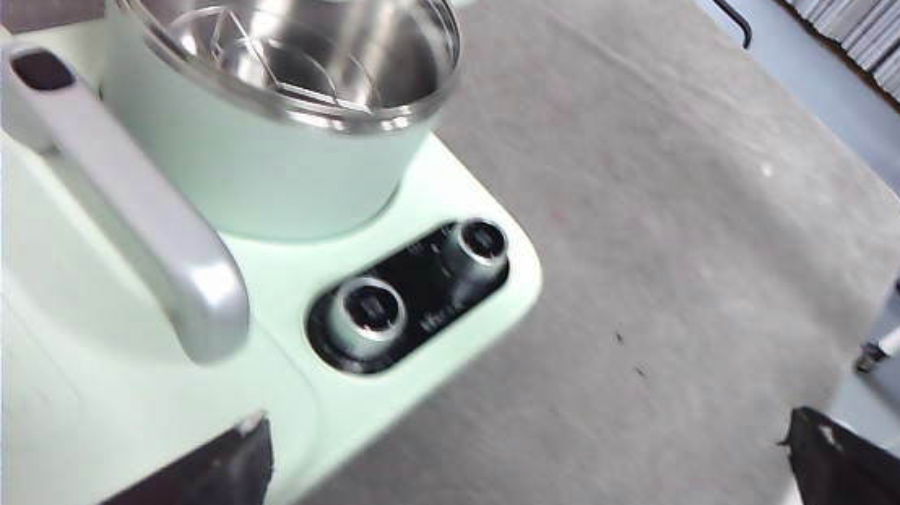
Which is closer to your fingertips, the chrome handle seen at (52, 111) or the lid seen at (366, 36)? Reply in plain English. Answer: The hand is nearer to either the chrome handle seen at (52, 111) or the lid seen at (366, 36), and that one is the chrome handle.
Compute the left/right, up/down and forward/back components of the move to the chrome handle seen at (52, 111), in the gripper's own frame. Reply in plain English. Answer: In the end effector's own frame, reaching the chrome handle seen at (52, 111) takes a move of 177 mm to the left, 26 mm up and 168 mm forward.
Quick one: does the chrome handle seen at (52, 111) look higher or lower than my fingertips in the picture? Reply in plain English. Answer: The chrome handle seen at (52, 111) is higher in the picture.
